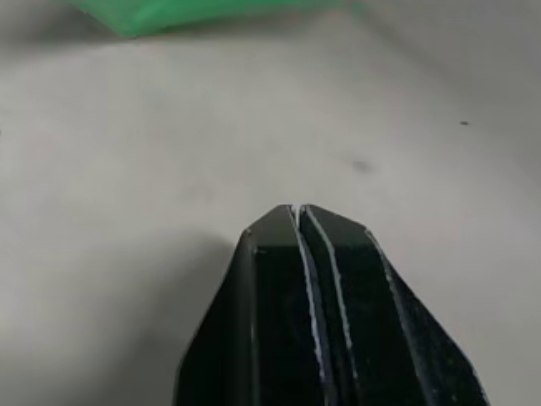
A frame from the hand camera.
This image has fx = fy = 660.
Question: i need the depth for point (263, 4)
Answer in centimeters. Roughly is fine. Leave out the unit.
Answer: 15

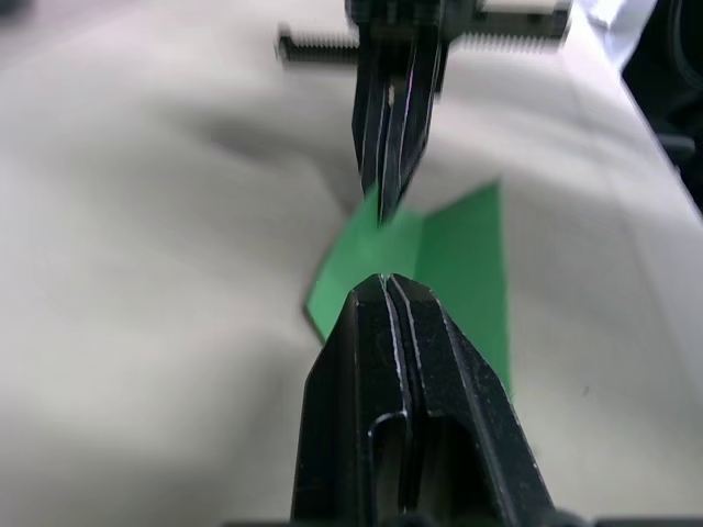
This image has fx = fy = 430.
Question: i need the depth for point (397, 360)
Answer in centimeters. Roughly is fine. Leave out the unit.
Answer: 6

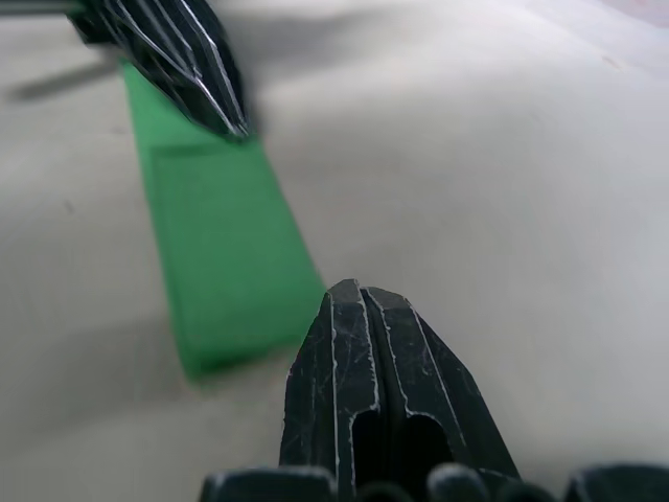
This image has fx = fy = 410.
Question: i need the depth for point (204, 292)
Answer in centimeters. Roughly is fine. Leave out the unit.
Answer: 10

